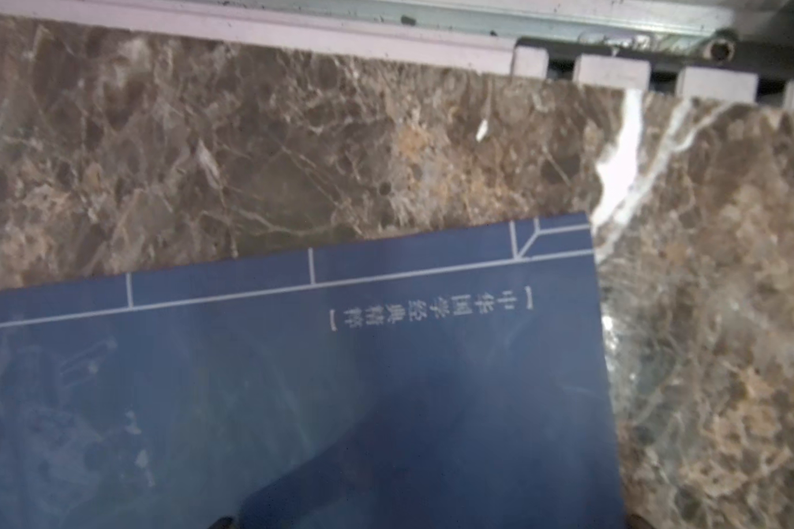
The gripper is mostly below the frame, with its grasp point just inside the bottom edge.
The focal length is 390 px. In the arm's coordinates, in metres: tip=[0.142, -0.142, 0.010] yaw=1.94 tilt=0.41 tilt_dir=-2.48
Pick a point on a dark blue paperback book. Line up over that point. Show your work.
Dark blue paperback book: at (235, 411)
Going straight down, the gripper lands at: (421, 511)
Error right in the image ~ -0.048 m
Error up in the image ~ 0.022 m
Image right, in the arm's axes = (cos(yaw), sin(yaw)) = (cos(1.94), sin(1.94)) = (-0.361, 0.933)
Image up, in the arm's axes = (-sin(yaw), cos(yaw)) = (-0.933, -0.361)
Move = error right * image right + error up * image up = -0.048 * (-0.361, 0.933) + 0.022 * (-0.933, -0.361) = (-0.003, -0.053) m
Goal = tip + move = (0.142, -0.142) + (-0.003, -0.053) = (0.139, -0.195) m
Length of the move = sqrt((-0.003)**2 + (-0.053)**2) = 0.053 m
Lined up to begin with (within 0.02 m)? 0.053 >= 0.02, so no
